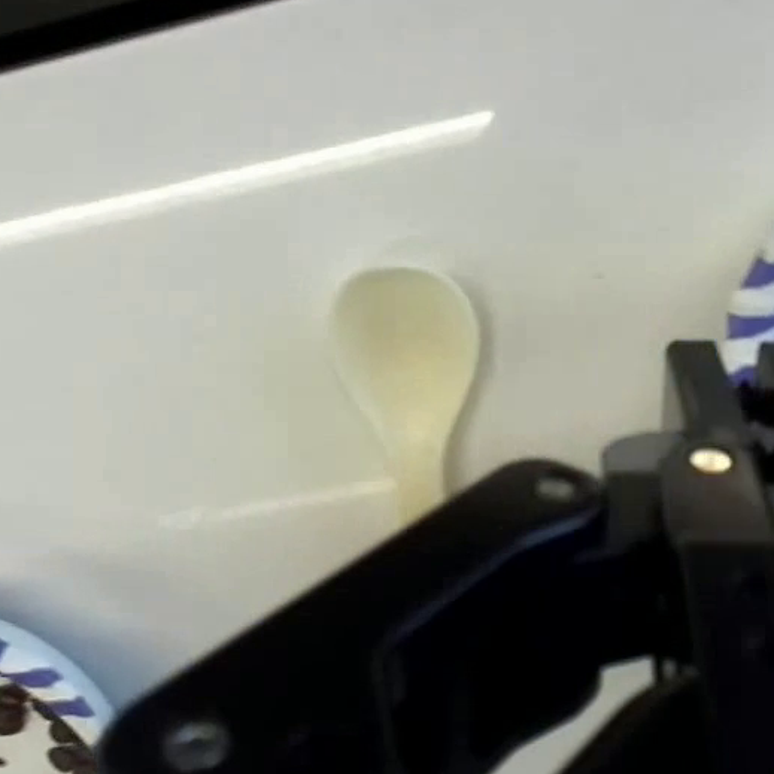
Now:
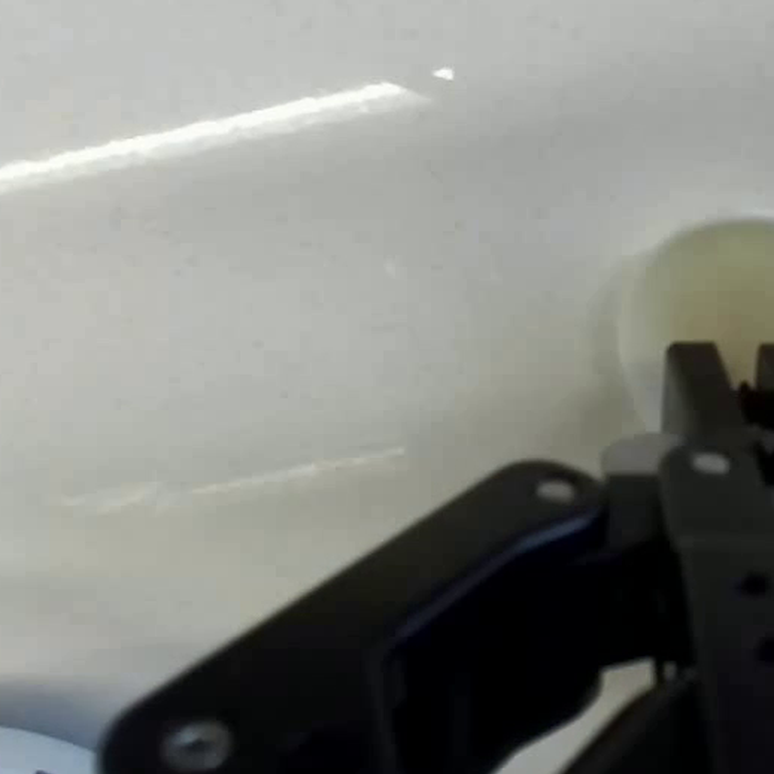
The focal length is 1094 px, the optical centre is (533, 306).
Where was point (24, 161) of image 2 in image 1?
out of view
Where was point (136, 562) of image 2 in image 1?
[46, 495]
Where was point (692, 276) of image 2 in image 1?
[378, 304]
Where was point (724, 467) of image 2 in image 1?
on the gripper
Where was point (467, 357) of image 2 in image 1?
[249, 357]
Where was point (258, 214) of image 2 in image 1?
[109, 263]
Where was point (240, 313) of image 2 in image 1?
[102, 328]
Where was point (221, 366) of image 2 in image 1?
[93, 362]
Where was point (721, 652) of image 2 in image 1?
on the gripper
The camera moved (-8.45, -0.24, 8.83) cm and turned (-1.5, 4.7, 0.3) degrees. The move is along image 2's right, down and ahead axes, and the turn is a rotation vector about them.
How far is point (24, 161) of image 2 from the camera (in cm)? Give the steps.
In image 1: out of view, so can't triangulate
Depth ≈ 17.5 cm
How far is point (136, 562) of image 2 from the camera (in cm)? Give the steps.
In image 1: (46, 495)
Lens distortion: small
With the camera's turn undone = (46, 495) rotated by (1.5, -4.7, -0.3) degrees = (-62, 476)
Disparity in x = -62 - 136 = -198 px
Pixels from centre = -62 - 533 = -595 px
Depth = (focal length * move right - pixels from centre * move ahead) / disparity = (1094 * (-8.45) - (-595) * 8.83) / (-198) = (-9244.3 - (-5253.85)) / (-198) = -3990.45 / (-198) = 20.2 cm
